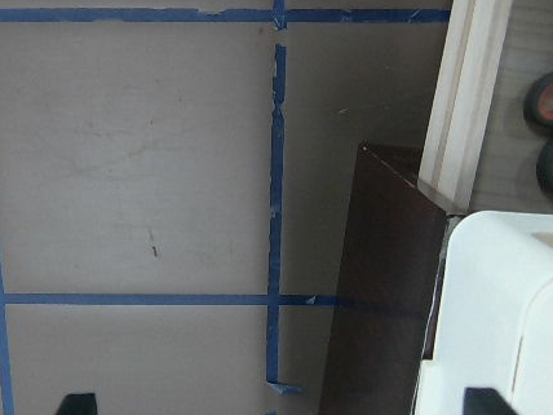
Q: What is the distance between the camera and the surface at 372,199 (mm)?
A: approx. 426mm
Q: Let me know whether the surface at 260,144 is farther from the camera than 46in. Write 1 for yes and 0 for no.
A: 0
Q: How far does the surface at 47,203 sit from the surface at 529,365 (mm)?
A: approx. 389mm
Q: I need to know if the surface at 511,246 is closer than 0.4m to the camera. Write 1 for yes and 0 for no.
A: 1
